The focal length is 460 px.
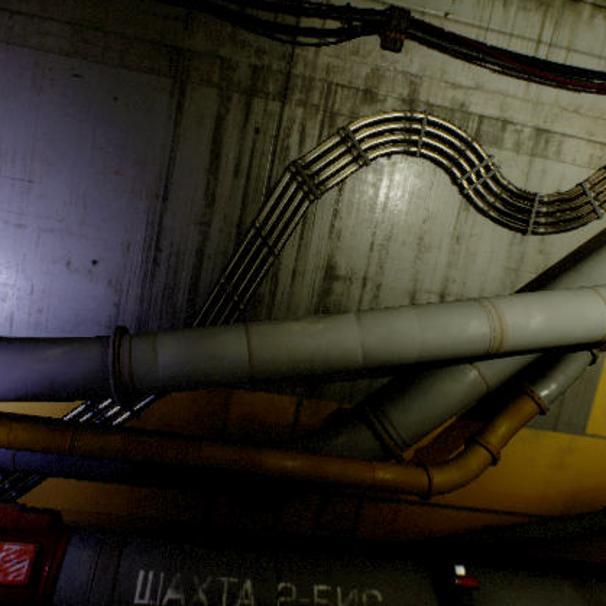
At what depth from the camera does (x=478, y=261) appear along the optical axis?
5.13 meters

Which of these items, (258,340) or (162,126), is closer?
(258,340)

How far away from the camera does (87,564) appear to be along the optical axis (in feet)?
12.2

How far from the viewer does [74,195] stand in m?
4.22

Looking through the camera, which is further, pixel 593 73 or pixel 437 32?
pixel 593 73

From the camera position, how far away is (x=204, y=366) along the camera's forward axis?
3.52m

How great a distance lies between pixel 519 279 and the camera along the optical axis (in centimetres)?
526

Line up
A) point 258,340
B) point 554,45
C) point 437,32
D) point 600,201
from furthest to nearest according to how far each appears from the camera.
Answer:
1. point 600,201
2. point 554,45
3. point 437,32
4. point 258,340

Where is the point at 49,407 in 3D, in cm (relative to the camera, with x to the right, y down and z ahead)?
(-258, 105, 454)

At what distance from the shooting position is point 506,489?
18.7 feet

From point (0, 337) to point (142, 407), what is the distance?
63.5 inches

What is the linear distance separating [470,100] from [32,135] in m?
4.32

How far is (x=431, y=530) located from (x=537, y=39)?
5422 millimetres

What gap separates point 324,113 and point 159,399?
335 cm

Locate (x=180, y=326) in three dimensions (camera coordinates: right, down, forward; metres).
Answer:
(-1.27, 0.23, 4.64)

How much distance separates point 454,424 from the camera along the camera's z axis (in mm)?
5431

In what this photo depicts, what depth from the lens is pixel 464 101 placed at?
479cm

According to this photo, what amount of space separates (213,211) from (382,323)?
1989 mm

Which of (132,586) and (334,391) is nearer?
(132,586)

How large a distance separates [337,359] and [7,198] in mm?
3401

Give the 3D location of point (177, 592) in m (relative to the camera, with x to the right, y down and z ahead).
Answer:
(-1.04, 2.35, 3.82)

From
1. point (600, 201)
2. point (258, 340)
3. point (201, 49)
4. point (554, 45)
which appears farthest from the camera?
point (600, 201)

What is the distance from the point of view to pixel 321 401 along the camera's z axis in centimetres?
508
